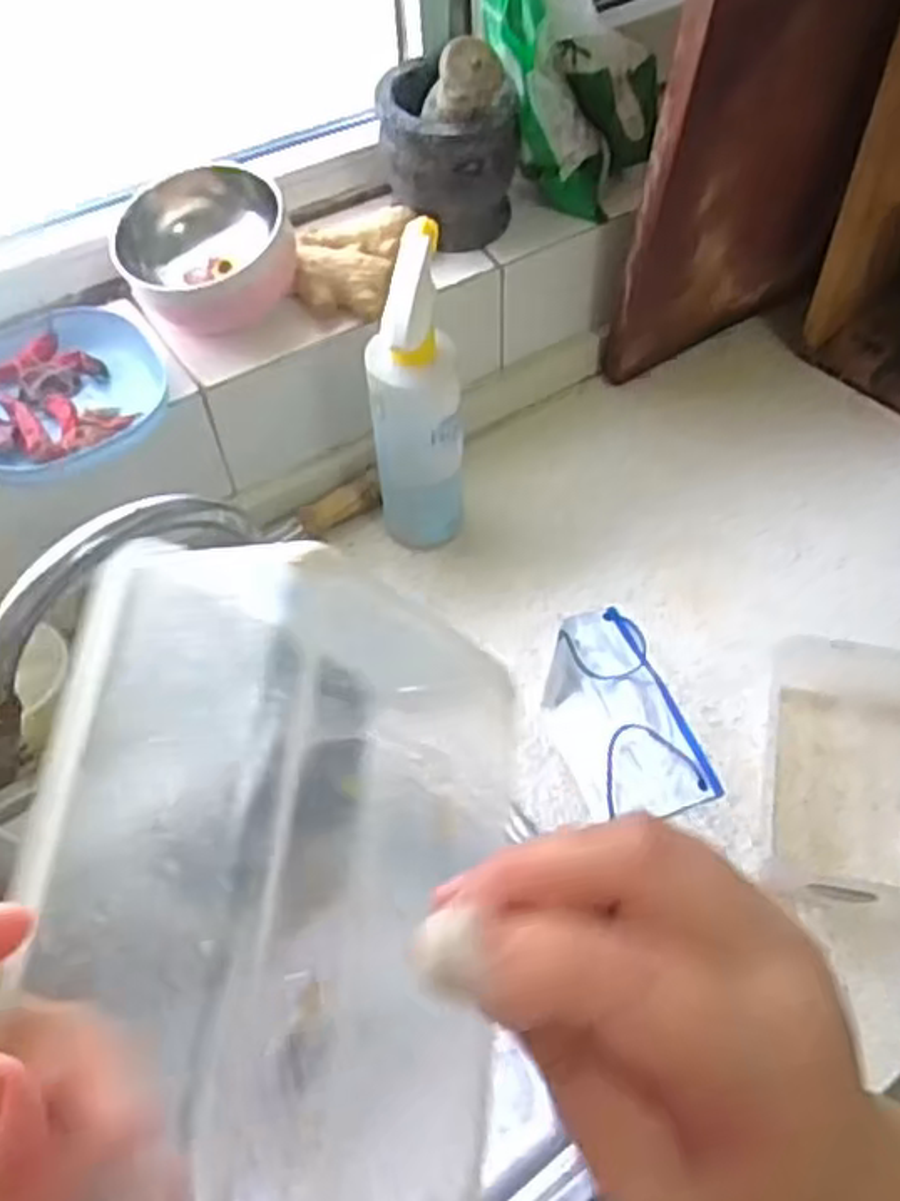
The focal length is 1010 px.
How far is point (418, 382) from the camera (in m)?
0.710
